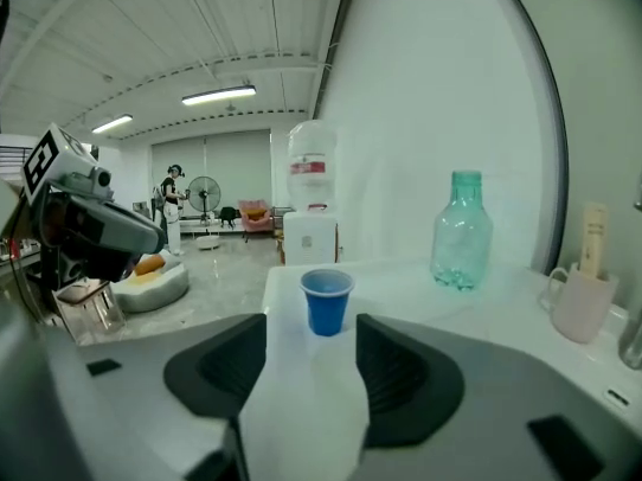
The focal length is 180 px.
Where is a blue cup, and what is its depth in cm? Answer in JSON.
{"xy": [327, 301], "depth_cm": 20.9}
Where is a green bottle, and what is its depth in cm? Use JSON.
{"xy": [462, 230], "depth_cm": 29.0}
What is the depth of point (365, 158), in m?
1.167
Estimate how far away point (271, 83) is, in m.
2.666
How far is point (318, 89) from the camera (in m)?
2.607
